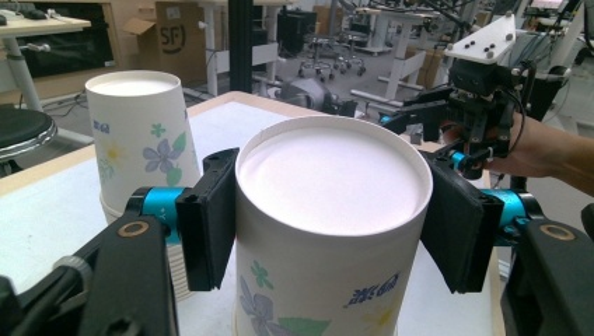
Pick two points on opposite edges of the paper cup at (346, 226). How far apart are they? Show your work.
True size ~ 5.0 cm
Edges: (236, 225), (420, 227)
Size in pixels = sqrt((420 - 236)**2 + (227 - 225)**2) = 184 px
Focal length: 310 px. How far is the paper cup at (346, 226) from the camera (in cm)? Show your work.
Depth = focal length * true size / size in pixels = 310 * 5.0 / 184 = 8.4 cm
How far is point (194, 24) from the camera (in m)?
2.428
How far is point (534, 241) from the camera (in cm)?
6.1
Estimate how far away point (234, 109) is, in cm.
62.2
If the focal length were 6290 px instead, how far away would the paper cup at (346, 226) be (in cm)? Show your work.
Depth = focal length * true size / size in pixels = 6290 * 5.0 / 184 = 170.9 cm
